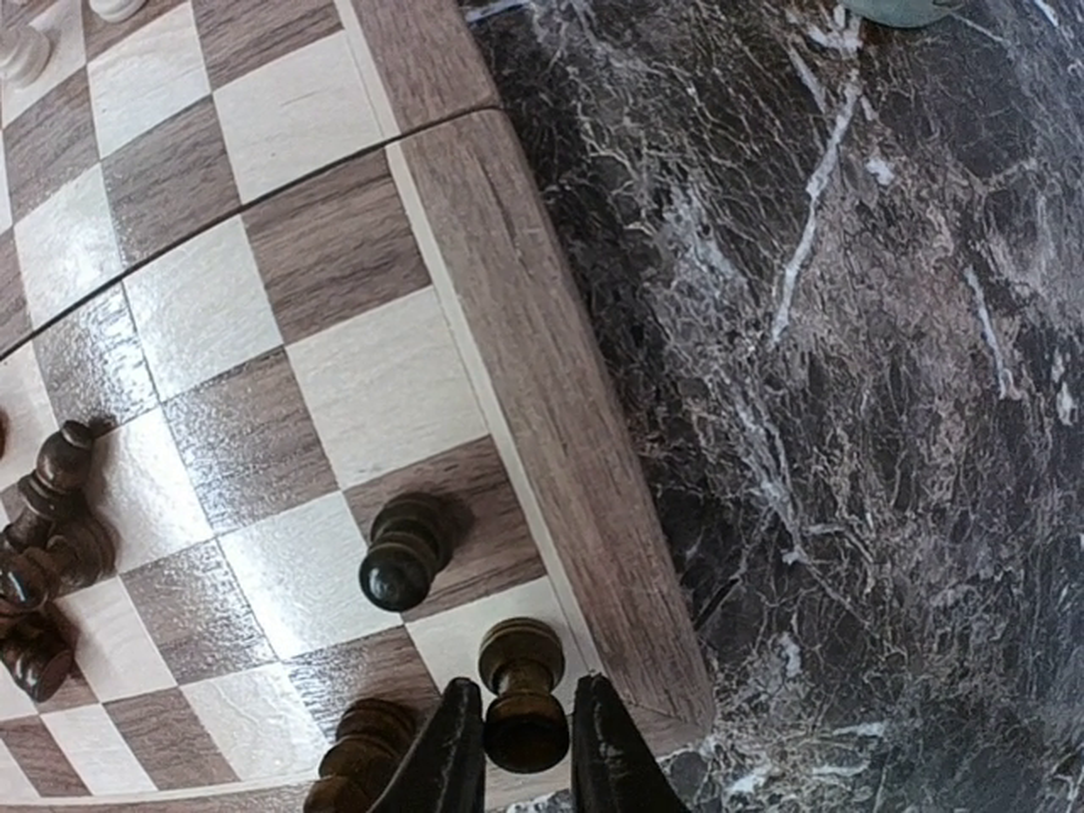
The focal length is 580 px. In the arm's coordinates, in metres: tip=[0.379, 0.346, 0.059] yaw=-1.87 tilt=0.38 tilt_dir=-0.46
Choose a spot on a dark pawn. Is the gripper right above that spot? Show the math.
Dark pawn: pixel (412, 537)
Going straight down, the gripper lands at: (528, 703)
Error right in the picture ≈ -0.019 m
Error up in the picture ≈ 0.032 m
Picture right, in the arm's axes = (cos(yaw), sin(yaw)) = (cos(-1.87), sin(-1.87)) = (-0.295, -0.956)
Picture up, in the arm's axes = (-sin(yaw), cos(yaw)) = (0.956, -0.295)
Move = error right × picture right + error up × picture up = -0.019 × (-0.295, -0.956) + 0.032 × (0.956, -0.295) = (0.036, 0.009) m
Target = tip + move = (0.379, 0.346) + (0.036, 0.009) = (0.415, 0.355) m
Length of the move = √(0.036² + 0.009²) = 0.037 m
Lined up (within 0.02 m)? 0.037 ≥ 0.02, so no
